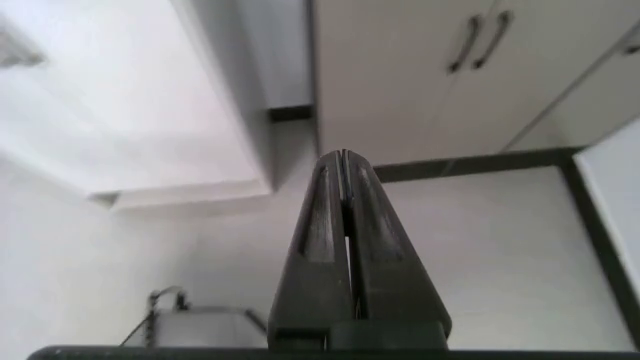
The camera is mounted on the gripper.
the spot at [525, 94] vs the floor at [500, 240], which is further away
The floor at [500, 240]
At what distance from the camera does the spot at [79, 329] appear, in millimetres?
1063 millimetres
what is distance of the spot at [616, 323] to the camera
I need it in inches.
43.8 inches
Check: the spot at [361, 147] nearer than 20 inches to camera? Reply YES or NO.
NO
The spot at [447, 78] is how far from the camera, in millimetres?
774 millimetres
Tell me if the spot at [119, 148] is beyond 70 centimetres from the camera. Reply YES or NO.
YES
